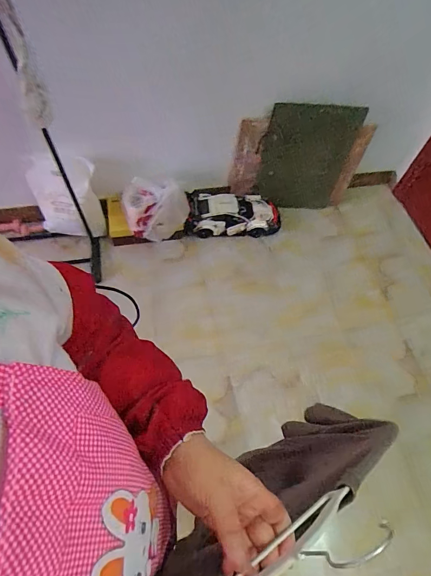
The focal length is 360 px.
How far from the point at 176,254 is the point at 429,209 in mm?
1274

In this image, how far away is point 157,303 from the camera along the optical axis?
5.044 feet

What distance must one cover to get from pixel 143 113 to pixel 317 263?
100.7 centimetres

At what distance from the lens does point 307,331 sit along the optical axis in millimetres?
1502

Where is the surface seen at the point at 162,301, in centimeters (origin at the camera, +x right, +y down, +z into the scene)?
(-23.1, 5.8, 154.8)

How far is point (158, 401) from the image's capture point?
1.126 feet

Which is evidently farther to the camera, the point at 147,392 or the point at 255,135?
the point at 255,135

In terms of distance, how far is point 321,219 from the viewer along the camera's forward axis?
1738 millimetres

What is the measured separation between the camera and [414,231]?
1714 millimetres

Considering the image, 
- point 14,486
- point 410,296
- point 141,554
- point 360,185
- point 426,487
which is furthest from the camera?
point 360,185

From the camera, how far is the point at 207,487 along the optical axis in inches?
11.80

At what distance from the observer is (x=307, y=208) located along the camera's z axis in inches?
69.46

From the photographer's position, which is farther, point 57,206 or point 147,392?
point 57,206

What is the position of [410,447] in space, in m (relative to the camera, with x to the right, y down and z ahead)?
(0.779, 0.637, 1.426)

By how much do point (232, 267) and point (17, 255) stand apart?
1377 millimetres

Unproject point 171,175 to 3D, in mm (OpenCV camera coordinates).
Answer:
(-169, -431, 1369)

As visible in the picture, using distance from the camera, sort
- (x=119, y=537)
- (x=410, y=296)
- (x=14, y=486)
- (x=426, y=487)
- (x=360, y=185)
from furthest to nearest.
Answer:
1. (x=360, y=185)
2. (x=410, y=296)
3. (x=426, y=487)
4. (x=119, y=537)
5. (x=14, y=486)

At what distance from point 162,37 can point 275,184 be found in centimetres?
106.5

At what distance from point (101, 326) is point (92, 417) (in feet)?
0.422

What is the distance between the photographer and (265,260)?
5.407ft

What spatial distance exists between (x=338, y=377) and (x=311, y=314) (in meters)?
0.283

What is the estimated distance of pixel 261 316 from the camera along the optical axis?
152.8 cm

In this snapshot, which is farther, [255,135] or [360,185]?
[360,185]
